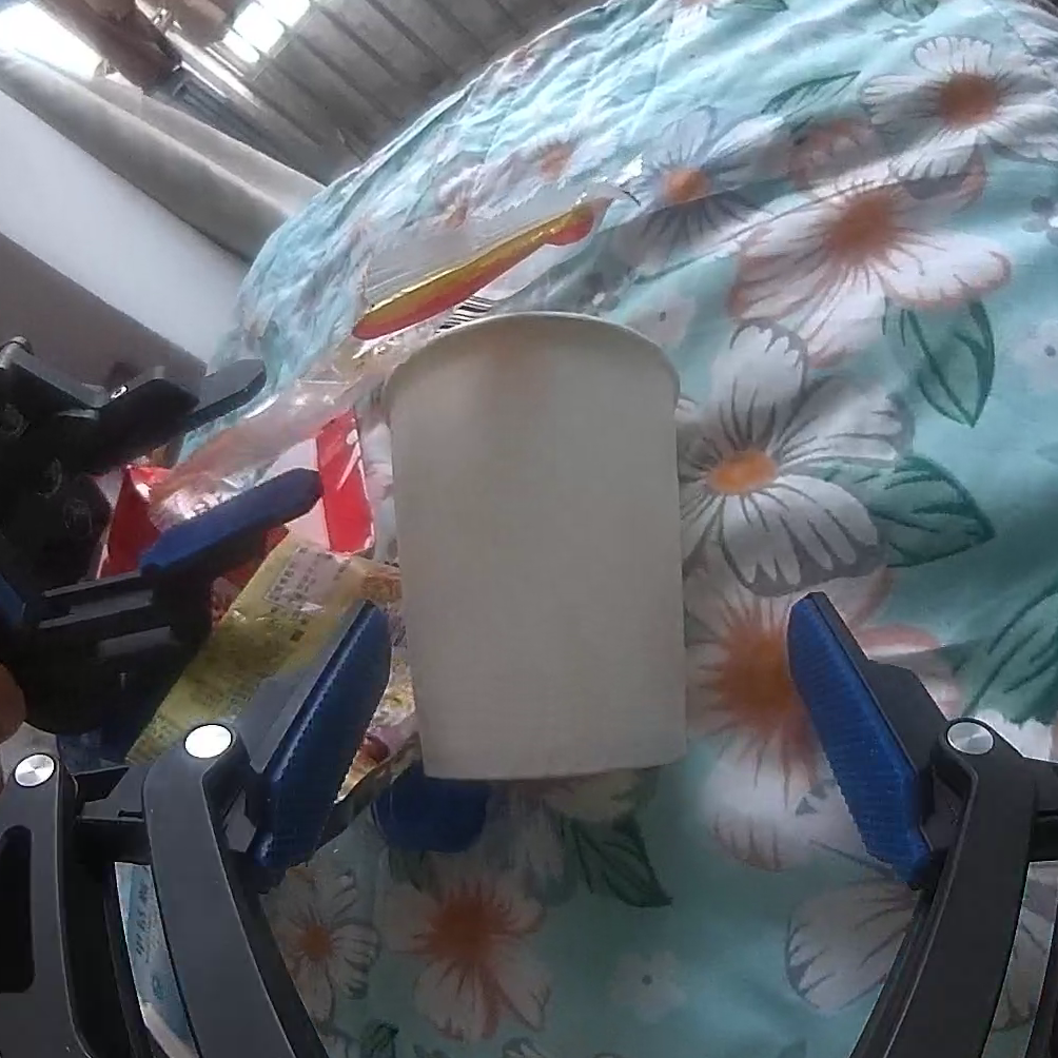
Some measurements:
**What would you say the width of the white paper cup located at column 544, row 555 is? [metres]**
About 0.055 metres, judging by the image.

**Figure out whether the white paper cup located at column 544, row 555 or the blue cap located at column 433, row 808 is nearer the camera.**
The white paper cup is closer to the camera.

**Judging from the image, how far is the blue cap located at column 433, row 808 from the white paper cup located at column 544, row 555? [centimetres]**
approx 9.3 centimetres

